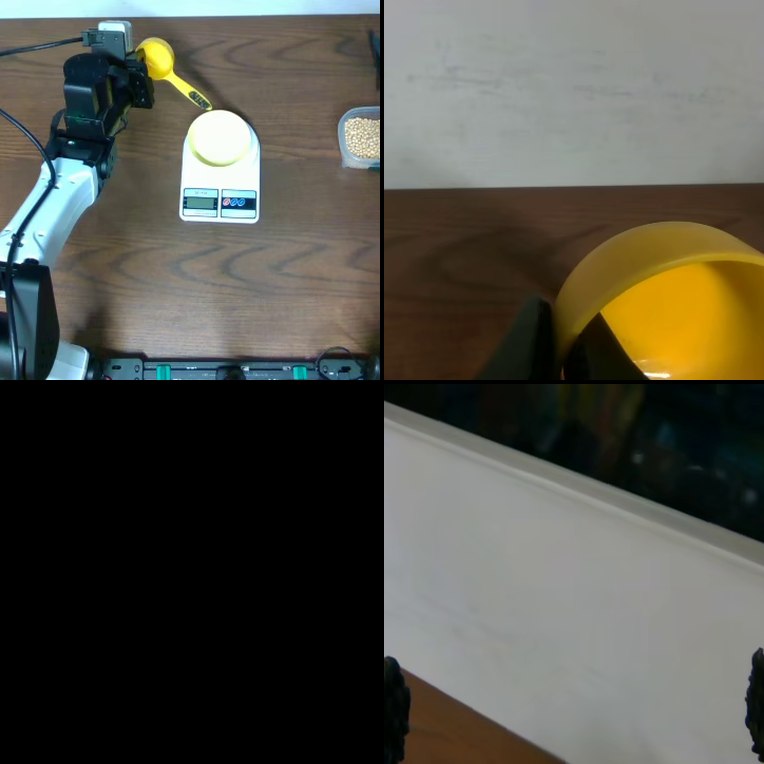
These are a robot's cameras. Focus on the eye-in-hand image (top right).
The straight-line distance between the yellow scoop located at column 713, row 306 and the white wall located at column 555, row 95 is 27.9 cm.
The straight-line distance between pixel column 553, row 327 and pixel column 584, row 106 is 31.2 cm.
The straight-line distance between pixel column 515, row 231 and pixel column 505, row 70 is 17.0 cm.
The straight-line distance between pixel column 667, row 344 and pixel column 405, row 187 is 35.3 cm.
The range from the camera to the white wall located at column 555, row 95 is 34.6 cm.
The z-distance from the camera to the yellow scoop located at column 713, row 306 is 10.8 cm.
